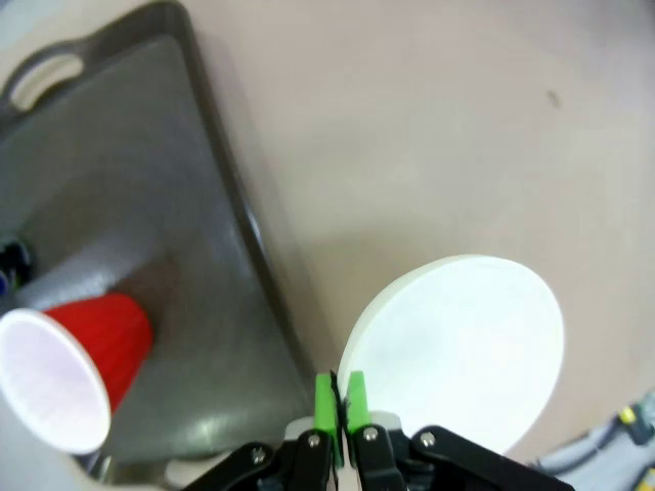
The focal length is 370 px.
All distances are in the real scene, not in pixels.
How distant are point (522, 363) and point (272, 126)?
219 mm

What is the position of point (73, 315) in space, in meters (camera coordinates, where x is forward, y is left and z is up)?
(0.194, 0.154, -0.039)

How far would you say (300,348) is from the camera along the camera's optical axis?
0.277 meters

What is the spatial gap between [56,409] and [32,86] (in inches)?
9.80

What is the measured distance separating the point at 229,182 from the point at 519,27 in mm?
279

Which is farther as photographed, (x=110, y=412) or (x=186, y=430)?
(x=186, y=430)

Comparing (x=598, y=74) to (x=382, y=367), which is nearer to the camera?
(x=382, y=367)

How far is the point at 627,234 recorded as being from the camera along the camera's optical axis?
0.299m

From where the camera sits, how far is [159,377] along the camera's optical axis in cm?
27.0

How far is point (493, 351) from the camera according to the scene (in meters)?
0.179

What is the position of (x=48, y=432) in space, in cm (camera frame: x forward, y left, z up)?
(18.4, 18.6, -12.2)

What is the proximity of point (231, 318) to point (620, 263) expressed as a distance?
15.32 inches

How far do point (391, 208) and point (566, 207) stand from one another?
0.173 m

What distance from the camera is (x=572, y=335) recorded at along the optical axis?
31.0 centimetres

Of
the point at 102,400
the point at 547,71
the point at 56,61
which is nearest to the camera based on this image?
the point at 102,400

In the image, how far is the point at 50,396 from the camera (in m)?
0.204

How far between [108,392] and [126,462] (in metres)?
0.180

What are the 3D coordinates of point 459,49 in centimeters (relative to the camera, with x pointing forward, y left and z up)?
(24.8, -11.0, 16.1)

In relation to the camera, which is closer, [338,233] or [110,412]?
[110,412]

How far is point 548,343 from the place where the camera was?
17.3 centimetres

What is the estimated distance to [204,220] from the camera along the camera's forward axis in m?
0.243

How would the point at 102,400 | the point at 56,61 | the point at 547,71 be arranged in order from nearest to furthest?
the point at 102,400 < the point at 56,61 < the point at 547,71

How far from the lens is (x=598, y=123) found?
27.3 cm
